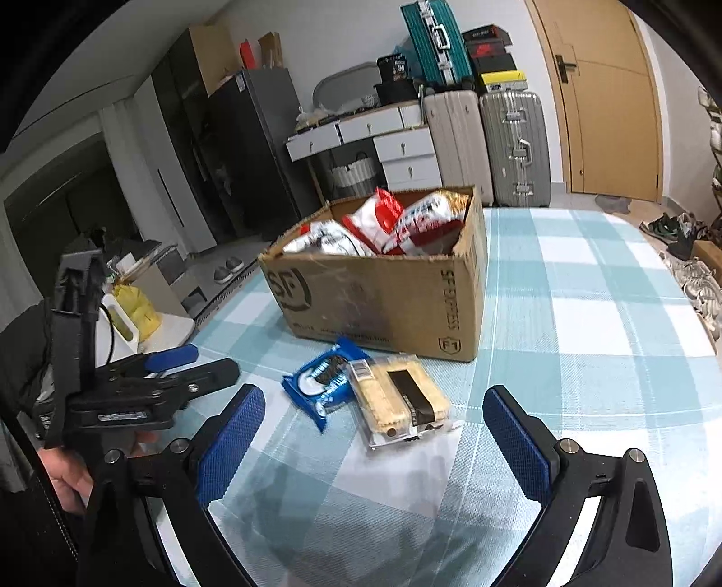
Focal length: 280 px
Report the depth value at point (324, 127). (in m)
1.448m

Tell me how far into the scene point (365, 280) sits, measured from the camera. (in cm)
20.6cm

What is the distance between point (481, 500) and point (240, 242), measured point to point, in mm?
2866mm

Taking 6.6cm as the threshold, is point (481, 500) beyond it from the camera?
yes

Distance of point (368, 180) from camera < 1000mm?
no

